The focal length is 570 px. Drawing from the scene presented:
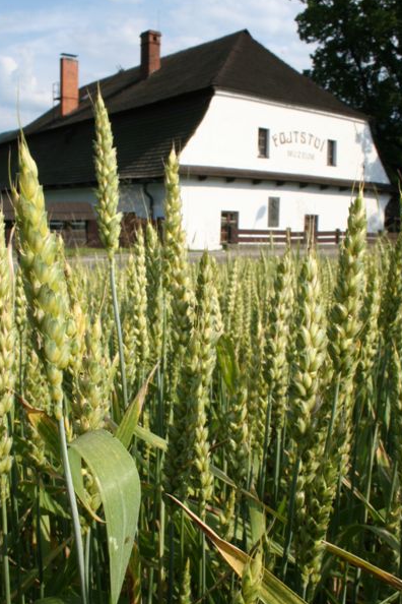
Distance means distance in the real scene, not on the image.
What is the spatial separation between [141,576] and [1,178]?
34280mm

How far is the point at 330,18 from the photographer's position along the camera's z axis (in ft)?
108

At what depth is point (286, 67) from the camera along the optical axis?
2921cm

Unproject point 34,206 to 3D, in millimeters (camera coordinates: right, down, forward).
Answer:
(-235, -134, 801)

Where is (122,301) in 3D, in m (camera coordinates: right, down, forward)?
(-0.44, 0.00, 3.19)

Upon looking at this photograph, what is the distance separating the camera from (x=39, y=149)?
1310 inches

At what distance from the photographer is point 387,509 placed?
180cm

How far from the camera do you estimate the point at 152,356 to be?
6.78 feet

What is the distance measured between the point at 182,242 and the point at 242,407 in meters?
0.54

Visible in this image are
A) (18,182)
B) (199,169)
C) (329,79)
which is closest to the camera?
(18,182)

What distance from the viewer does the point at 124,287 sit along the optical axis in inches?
129

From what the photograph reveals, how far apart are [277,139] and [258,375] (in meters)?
26.7

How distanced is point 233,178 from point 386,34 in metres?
14.6

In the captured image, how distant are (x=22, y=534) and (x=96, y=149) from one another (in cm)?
134

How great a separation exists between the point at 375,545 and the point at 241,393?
108cm

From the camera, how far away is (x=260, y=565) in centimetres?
79

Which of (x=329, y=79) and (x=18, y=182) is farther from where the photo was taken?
(x=329, y=79)

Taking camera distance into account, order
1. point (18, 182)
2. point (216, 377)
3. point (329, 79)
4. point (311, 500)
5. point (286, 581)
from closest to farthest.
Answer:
point (18, 182) < point (311, 500) < point (286, 581) < point (216, 377) < point (329, 79)

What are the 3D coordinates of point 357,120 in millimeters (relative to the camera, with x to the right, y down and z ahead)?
(8112, -9378, 30013)

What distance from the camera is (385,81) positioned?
3387 centimetres

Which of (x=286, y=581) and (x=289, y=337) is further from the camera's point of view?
(x=289, y=337)

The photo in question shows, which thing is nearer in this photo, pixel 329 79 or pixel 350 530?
pixel 350 530

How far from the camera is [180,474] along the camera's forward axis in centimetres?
121
